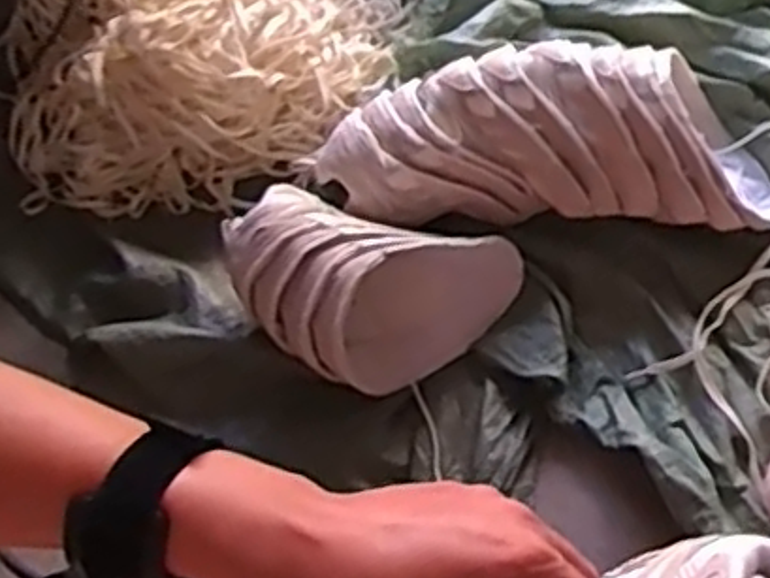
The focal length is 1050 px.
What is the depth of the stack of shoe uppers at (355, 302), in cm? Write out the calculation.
Opposite edges: (223, 226), (515, 298)
Physical size ≈ 29.2 cm
Size in the image = √((515 − 223)² + (298 − 226)²) = 301 px
Depth = focal length × physical size ÷ size in the image = 1050 × 29.2 ÷ 301 = 101.9 cm
